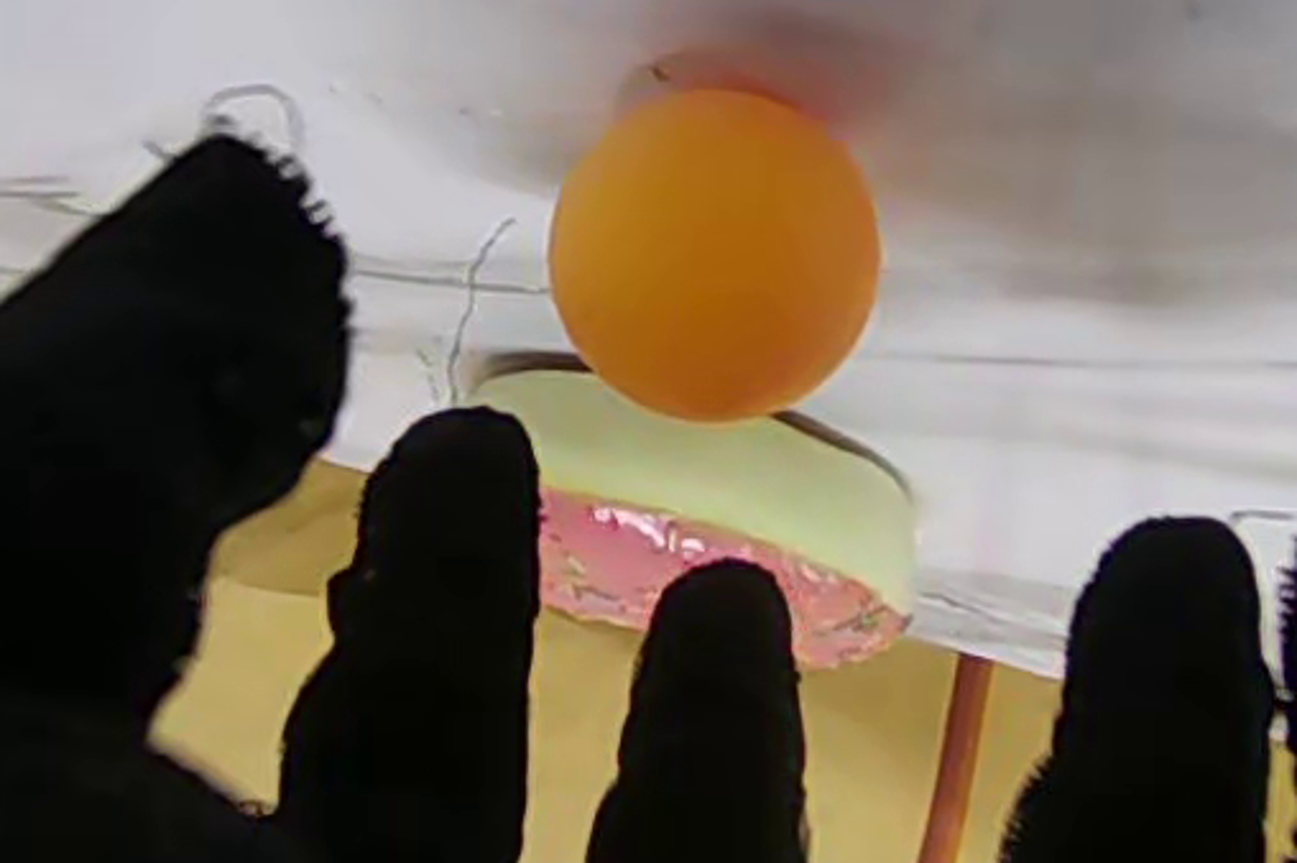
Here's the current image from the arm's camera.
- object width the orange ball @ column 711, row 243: 3.9 centimeters
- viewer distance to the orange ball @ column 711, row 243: 15.6 centimeters
